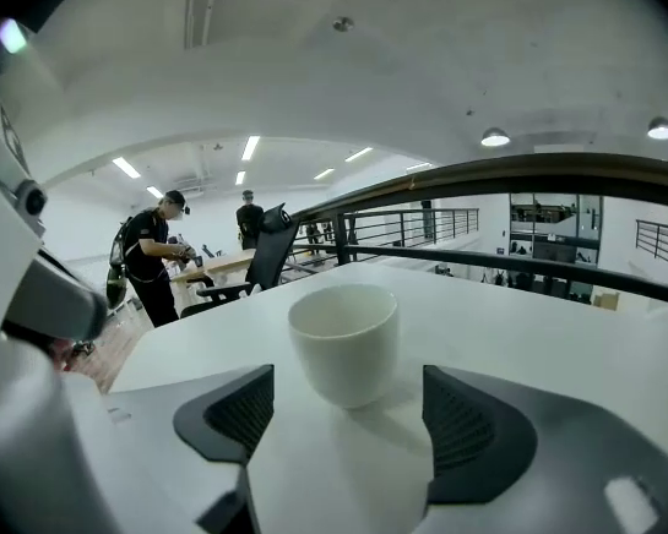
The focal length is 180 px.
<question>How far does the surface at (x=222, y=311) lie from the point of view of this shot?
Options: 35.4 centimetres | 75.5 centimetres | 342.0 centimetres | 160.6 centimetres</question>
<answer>35.4 centimetres</answer>
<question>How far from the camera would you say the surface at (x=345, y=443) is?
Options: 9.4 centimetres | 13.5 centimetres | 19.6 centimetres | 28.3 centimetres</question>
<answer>9.4 centimetres</answer>
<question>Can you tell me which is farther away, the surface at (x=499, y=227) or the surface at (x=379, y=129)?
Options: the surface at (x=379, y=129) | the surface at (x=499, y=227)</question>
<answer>the surface at (x=499, y=227)</answer>
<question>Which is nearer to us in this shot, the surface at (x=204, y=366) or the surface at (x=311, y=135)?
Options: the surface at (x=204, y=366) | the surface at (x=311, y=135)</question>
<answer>the surface at (x=204, y=366)</answer>
